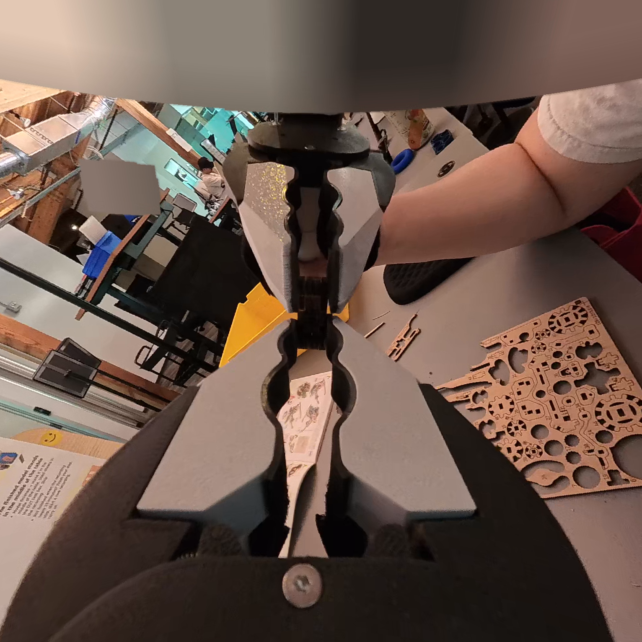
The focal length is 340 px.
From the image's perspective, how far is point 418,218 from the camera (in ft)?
1.08

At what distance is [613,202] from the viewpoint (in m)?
0.87

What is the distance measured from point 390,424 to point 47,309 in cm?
607.2

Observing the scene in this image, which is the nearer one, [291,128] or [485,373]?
[291,128]

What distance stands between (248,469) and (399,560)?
0.03 metres

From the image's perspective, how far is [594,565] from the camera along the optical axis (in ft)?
0.69

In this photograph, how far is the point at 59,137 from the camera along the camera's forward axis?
4488 mm

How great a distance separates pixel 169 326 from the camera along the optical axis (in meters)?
2.52

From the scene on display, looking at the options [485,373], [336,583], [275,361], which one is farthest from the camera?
[485,373]

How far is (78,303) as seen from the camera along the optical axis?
72.67 inches

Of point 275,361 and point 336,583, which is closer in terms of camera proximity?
point 336,583

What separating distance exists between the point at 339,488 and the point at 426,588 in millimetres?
27

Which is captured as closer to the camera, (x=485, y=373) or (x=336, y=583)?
(x=336, y=583)

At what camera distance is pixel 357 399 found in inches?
3.47

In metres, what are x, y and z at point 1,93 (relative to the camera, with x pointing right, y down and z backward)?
(-3.568, -2.505, -3.928)

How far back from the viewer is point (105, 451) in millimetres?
485

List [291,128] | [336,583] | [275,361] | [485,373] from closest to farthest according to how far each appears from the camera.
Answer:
[336,583]
[275,361]
[291,128]
[485,373]

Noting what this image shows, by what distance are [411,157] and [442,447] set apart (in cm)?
90.8

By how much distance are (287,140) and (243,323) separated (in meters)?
0.65

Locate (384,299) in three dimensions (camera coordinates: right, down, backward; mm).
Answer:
(104, -32, -565)

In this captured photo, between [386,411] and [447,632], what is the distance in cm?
4.7

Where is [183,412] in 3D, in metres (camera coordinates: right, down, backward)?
(-0.035, 0.024, -0.084)

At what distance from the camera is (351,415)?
8.3cm
